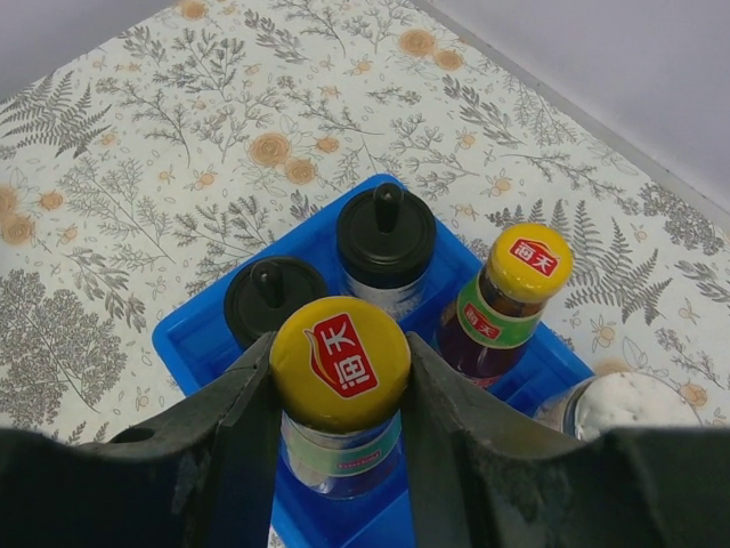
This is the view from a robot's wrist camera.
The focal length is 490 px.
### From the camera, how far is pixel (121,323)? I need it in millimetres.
398

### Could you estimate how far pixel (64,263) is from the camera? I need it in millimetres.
421

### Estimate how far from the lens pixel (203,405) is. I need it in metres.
0.087

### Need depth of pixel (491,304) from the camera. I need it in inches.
9.0

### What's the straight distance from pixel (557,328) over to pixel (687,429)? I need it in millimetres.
388

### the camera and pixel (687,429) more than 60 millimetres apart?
no

